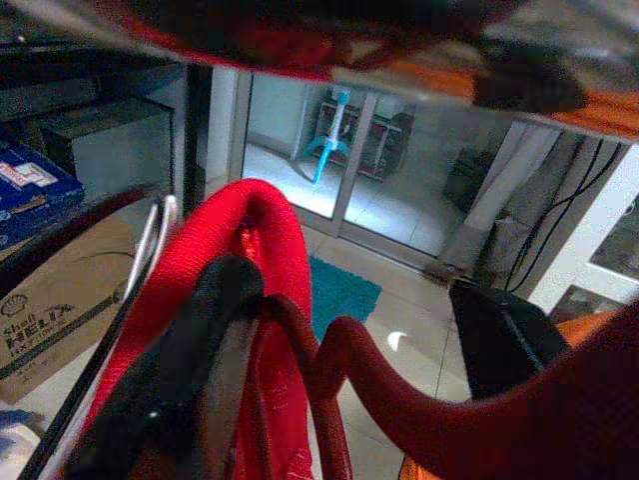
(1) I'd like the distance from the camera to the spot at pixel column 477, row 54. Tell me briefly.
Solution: About 60 mm from the camera.
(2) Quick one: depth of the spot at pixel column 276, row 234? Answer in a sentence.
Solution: It's roughly 128 mm from the lens.
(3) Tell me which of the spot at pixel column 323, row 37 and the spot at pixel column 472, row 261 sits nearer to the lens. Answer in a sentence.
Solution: The spot at pixel column 323, row 37 is nearer the lens.
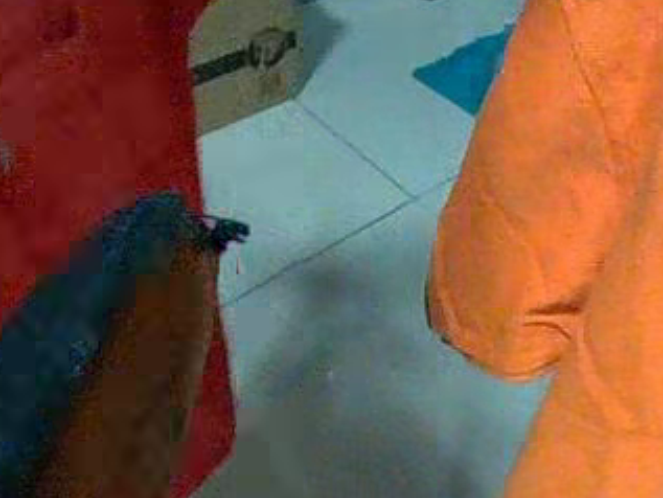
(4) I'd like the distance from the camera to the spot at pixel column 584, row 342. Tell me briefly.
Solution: About 322 mm from the camera.
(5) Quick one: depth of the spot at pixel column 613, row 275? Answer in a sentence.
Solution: It's roughly 294 mm from the lens.
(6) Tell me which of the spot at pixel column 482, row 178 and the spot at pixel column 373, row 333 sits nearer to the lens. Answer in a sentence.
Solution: The spot at pixel column 482, row 178 is nearer the lens.
